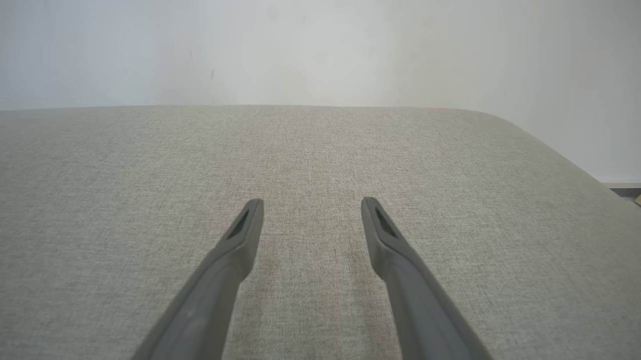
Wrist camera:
Please compare the spot at (316, 221) and the spot at (414, 79) and say which is nearer to the camera.
=> spot at (316, 221)
Depth-wise, the white wall at (321, 50) or the spot at (163, 245): which comes first?
=> spot at (163, 245)
Range to the spot at (289, 346) (millimetres)?
=> 108
